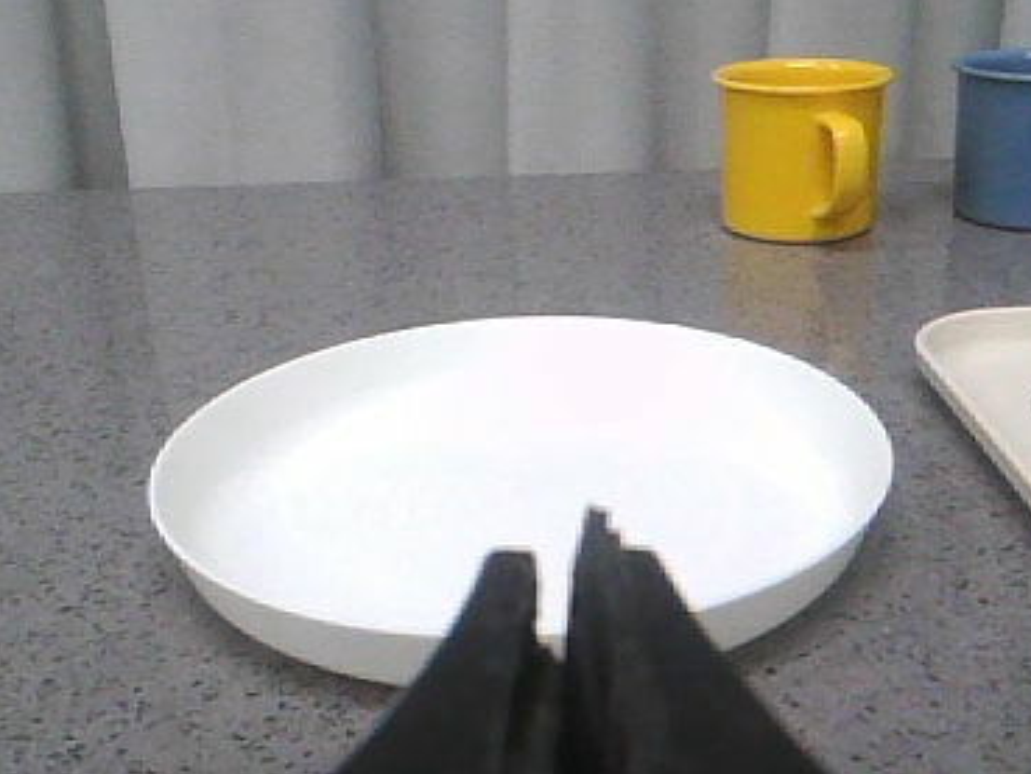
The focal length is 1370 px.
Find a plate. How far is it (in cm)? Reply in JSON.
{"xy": [523, 459], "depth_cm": 39.3}
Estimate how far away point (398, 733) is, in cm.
8.8
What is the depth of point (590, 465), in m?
0.388
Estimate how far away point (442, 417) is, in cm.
41.6
